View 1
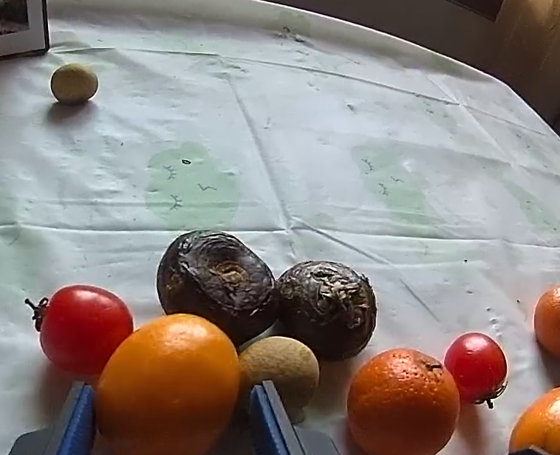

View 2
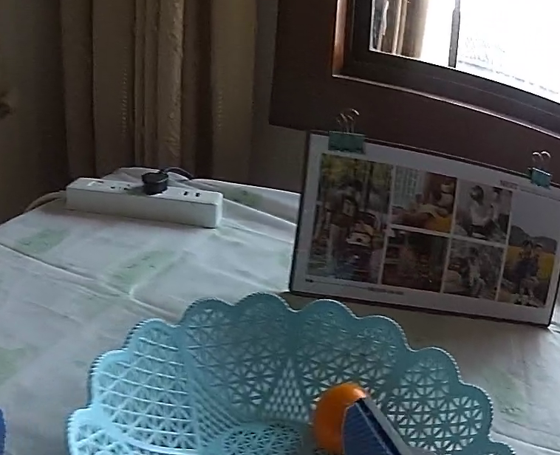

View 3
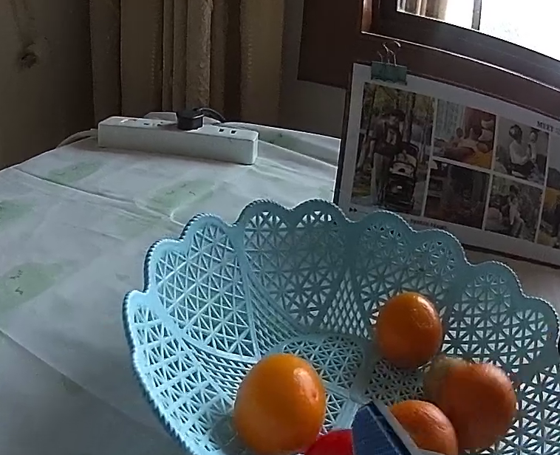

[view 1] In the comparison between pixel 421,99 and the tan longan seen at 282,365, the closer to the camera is the tan longan seen at 282,365.
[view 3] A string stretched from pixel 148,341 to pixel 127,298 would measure 0.020 m.
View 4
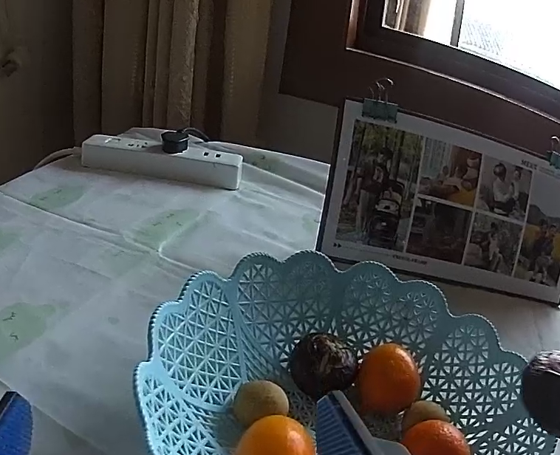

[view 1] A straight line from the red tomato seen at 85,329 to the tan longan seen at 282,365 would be 0.058 m long.
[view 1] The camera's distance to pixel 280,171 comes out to 0.239 m.
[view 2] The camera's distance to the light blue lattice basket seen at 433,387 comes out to 0.251 m.
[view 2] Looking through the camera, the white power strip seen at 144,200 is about 0.501 m away.
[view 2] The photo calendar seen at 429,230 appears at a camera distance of 0.406 m.
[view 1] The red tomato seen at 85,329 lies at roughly 0.116 m from the camera.
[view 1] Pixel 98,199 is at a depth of 0.187 m.
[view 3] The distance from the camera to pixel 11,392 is 0.172 m.
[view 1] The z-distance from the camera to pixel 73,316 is 0.117 m.
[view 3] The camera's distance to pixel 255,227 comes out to 0.259 m.
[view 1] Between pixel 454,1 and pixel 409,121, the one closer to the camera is pixel 409,121.
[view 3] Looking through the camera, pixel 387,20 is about 0.871 m away.
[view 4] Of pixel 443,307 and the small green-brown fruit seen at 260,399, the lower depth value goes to the small green-brown fruit seen at 260,399.
